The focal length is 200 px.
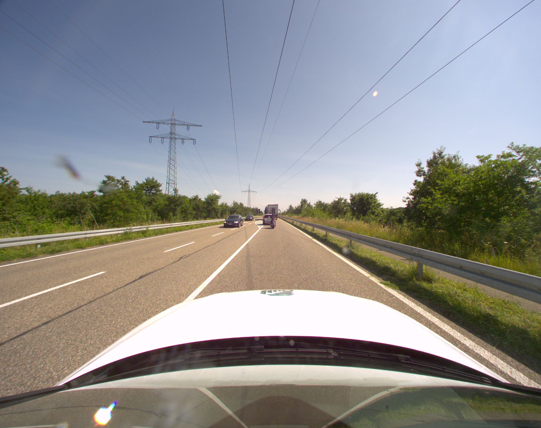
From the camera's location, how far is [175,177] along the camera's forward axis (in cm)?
6472

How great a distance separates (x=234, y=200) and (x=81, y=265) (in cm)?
6273

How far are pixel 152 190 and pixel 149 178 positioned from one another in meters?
4.57

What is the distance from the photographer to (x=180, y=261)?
6.62 meters

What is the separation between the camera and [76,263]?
6591mm

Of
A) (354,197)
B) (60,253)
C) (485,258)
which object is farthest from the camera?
(354,197)

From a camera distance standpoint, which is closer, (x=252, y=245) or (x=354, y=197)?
(x=252, y=245)

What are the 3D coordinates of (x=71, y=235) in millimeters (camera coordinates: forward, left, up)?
(9482, 9477, -1022)

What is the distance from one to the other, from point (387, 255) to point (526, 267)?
3327mm

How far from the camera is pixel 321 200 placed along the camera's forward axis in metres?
65.8

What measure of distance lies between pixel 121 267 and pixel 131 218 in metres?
18.8

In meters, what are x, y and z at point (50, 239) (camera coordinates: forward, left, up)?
(8.52, 9.40, -1.11)

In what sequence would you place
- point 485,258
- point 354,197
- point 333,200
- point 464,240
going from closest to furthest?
point 485,258 → point 464,240 → point 354,197 → point 333,200

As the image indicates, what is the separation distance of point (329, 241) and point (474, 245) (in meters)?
5.47

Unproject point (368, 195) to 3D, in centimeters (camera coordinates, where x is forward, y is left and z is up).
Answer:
(3335, -1556, 274)

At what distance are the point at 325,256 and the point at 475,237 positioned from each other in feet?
15.7

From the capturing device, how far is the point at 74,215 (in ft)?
60.0

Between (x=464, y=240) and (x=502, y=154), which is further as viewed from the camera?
(x=502, y=154)

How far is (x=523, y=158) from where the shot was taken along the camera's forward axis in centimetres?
747

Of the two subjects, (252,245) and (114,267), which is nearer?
(114,267)

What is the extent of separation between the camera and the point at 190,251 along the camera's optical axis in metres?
8.52

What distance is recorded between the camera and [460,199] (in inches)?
346

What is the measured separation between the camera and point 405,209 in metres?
17.3
